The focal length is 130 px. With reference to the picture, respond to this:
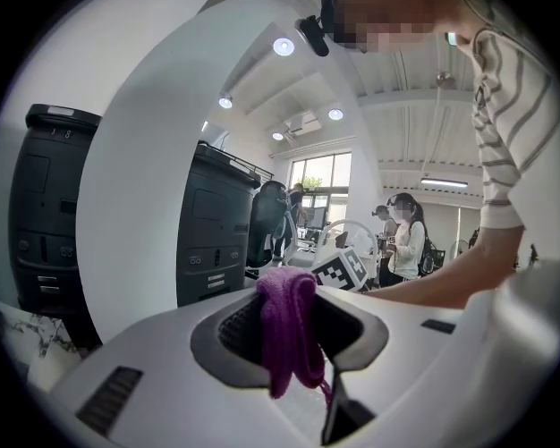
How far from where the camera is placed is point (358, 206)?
4379 millimetres

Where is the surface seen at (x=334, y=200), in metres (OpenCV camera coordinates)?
(2.174, -0.936, 5.171)

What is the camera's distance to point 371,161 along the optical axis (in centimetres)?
231.9

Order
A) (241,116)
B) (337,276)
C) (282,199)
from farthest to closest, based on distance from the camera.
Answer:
(241,116), (282,199), (337,276)

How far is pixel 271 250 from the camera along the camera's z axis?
4.528 ft

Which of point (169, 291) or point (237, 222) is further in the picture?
point (237, 222)

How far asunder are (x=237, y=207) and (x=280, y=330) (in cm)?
68.6

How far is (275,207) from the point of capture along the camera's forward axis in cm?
128.1

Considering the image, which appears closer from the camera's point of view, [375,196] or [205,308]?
[205,308]

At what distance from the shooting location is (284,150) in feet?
20.114

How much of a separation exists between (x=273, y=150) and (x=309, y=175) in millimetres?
2474

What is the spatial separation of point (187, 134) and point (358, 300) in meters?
0.363

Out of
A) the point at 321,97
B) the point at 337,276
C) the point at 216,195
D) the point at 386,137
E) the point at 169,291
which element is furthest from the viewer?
the point at 321,97

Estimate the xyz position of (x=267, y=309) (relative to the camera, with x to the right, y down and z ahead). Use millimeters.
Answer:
(-9, 60, 86)

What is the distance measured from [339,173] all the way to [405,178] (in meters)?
2.583

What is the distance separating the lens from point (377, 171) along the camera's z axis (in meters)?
2.643

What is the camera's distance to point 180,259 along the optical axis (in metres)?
0.482

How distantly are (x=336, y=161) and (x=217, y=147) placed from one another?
17.051 feet

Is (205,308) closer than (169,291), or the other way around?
(205,308)

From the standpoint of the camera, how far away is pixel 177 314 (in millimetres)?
57

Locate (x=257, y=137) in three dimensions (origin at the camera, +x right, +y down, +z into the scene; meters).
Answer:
(-1.112, -4.148, 5.779)

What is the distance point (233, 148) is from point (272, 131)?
200.0 cm

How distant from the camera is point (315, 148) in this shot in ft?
17.318
